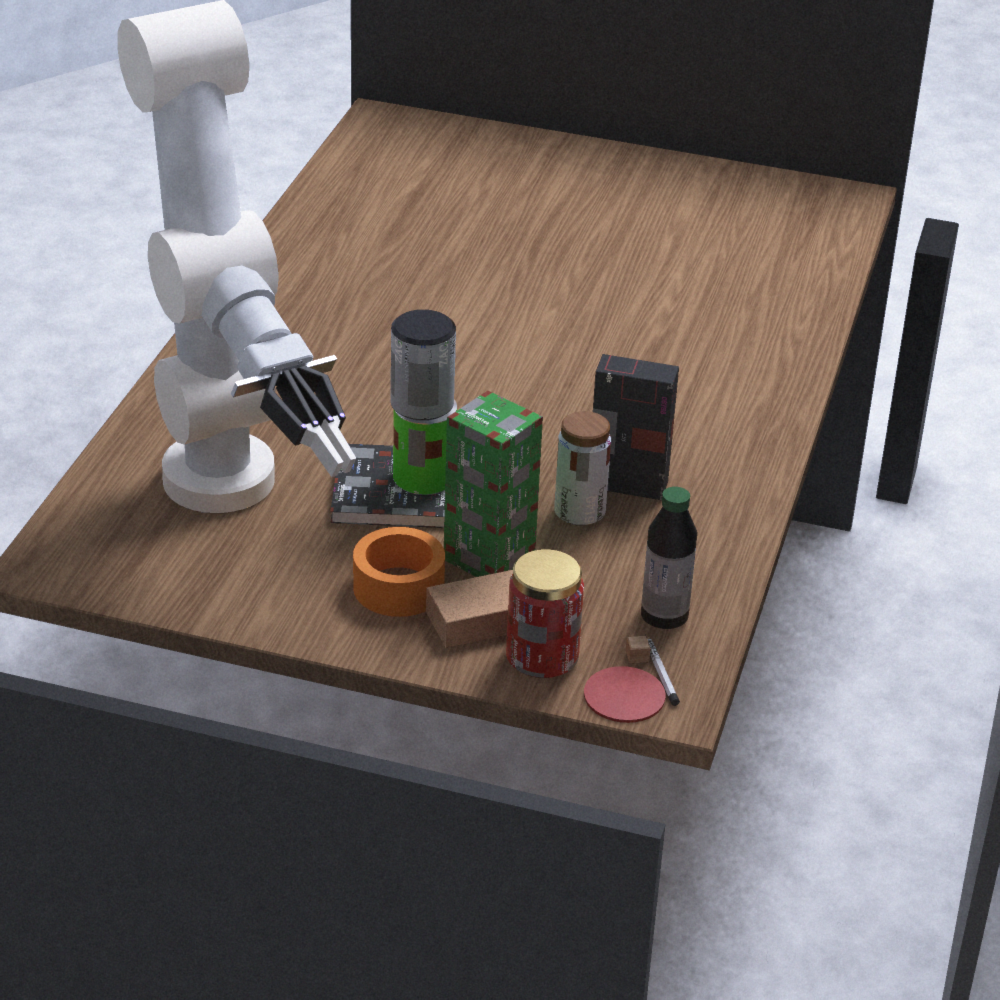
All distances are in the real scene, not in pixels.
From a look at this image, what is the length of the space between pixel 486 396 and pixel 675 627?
333 mm

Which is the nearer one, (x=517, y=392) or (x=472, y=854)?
(x=472, y=854)

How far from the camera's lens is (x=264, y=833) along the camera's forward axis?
218.8 centimetres

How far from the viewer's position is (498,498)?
2570 millimetres

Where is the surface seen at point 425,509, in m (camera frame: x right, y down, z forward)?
(-0.088, 0.011, 2.731)

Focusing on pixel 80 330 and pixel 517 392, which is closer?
pixel 517 392

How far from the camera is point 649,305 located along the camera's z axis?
10.346ft

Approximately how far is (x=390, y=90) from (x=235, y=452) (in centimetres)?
105.8

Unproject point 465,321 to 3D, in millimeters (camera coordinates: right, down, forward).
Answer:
(-46, -238, 3104)

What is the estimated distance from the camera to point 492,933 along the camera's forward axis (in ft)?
7.140

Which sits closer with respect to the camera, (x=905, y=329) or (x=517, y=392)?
(x=517, y=392)

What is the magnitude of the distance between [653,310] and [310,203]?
1.803ft

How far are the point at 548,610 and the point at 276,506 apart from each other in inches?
17.63

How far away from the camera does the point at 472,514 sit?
2611mm

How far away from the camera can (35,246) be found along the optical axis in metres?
4.474

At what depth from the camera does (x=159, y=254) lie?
2.505m

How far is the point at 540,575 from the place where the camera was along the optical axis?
2.465 meters
